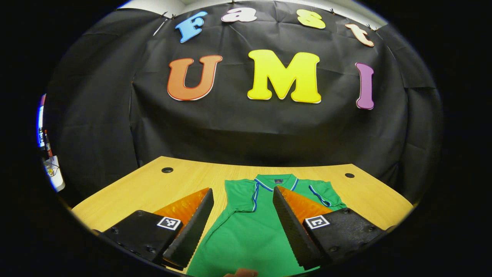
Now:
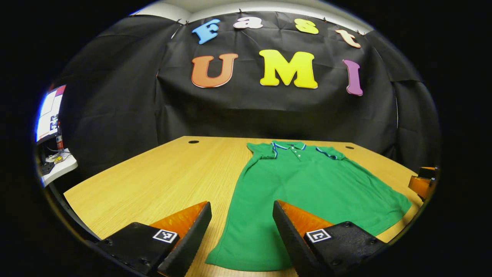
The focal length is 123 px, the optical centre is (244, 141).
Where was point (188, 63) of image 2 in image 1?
[165, 67]
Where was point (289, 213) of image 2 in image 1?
on the gripper
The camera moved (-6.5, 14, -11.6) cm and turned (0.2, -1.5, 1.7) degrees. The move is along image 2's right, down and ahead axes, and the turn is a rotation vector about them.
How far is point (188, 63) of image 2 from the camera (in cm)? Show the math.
In image 1: (165, 67)
Lens distortion: too large to triangulate
Estimated depth ≈ 57.6 cm
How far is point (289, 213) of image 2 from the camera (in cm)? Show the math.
In image 1: it moves with the camera, so can't triangulate
Estimated depth ≈ 9.7 cm
